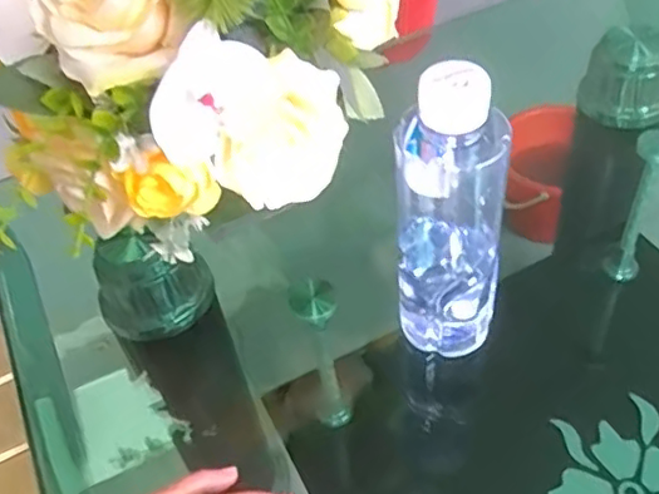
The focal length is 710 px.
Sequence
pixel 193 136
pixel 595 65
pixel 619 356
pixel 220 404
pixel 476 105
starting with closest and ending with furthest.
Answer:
pixel 476 105
pixel 193 136
pixel 220 404
pixel 595 65
pixel 619 356

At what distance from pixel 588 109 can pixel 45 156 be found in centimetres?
54.9

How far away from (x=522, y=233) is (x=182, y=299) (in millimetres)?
609

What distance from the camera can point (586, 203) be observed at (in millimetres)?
769

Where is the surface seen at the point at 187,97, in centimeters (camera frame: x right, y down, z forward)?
(-7.0, -7.5, 35.5)

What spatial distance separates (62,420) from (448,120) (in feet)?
1.344

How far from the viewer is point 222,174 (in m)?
0.385

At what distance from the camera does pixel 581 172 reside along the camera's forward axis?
0.760m

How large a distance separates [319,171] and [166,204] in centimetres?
9.0

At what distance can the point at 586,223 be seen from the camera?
77.1 centimetres

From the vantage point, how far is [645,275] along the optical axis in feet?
3.203

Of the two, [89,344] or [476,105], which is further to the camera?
[89,344]

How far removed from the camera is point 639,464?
536 millimetres

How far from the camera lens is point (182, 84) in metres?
0.349

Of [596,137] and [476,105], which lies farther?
[596,137]

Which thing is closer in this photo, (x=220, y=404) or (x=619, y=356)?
(x=220, y=404)

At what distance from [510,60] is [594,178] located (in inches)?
6.73

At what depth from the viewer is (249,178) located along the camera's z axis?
399mm

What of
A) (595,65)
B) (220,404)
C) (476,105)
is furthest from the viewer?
(595,65)

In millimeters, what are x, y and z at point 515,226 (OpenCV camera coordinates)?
(266, -30, 1008)

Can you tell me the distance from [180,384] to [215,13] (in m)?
0.327

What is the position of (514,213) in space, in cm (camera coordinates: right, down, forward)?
(26.1, -4.7, 99.5)

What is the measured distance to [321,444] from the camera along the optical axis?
66.4cm
